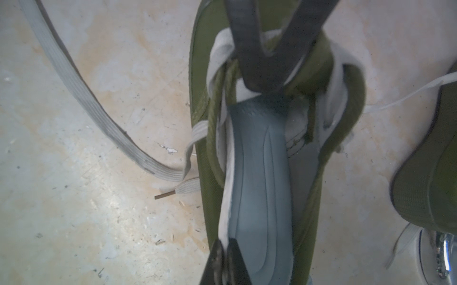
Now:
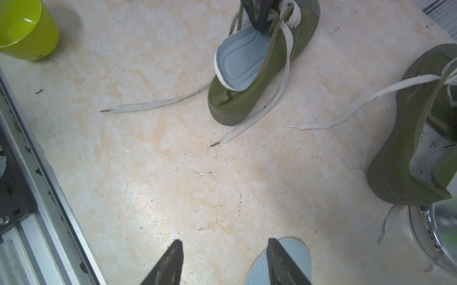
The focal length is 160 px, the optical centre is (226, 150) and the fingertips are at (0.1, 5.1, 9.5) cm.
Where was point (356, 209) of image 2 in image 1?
[371, 225]
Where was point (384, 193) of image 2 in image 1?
[411, 212]
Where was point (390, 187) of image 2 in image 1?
[430, 208]
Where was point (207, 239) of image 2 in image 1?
[170, 259]
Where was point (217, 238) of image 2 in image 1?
[187, 257]
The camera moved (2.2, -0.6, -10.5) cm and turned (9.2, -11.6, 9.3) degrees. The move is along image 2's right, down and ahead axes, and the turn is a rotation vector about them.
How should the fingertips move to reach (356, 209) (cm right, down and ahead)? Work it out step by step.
In image 1: (371, 225)
Lens distortion: small
Corrected for the turn = (371, 225) rotated by (-9.2, 11.6, -9.3) degrees = (484, 248)
Parallax in x = 484 − 356 = 128 px
Pixels from centre = 484 − 226 = 258 px
Depth = (focal length × move right − pixels from centre × move ahead) ÷ parallax = (160 × 2.2 − 258 × (-10.5)) ÷ 128 = (352 − (-2709)) ÷ 128 = 3061 ÷ 128 = 23.9 cm
Right of the camera ≈ 19.5 cm
Down from the camera ≈ 8.3 cm
From the fingertips = (right, down, depth) − fingertips = (19.5, 8.3, 23.9) − (0.1, 5.1, 9.5) = (19.4, 3.2, 14.4) cm
Would closing now pinch that exact spot? no
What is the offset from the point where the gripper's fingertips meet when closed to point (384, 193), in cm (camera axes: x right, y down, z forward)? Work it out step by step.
In image 1: (411, 212)
Lens distortion: small
Corrected for the turn = (411, 212) rotated by (-9.2, 11.6, -9.3) degrees = (550, 224)
Parallax in x = 550 − 384 = 166 px
Pixels from centre = 550 − 226 = 324 px
Depth = (focal length × move right − pixels from centre × move ahead) ÷ parallax = (160 × 2.2 − 324 × (-10.5)) ÷ 166 = (352 − (-3402)) ÷ 166 = 3754 ÷ 166 = 22.6 cm
Right of the camera ≈ 22.3 cm
Down from the camera ≈ 5.7 cm
From the fingertips = (right, down, depth) − fingertips = (22.3, 5.7, 22.6) − (0.1, 5.1, 9.5) = (22.2, 0.6, 13.1) cm
Would closing now pinch that exact spot? no
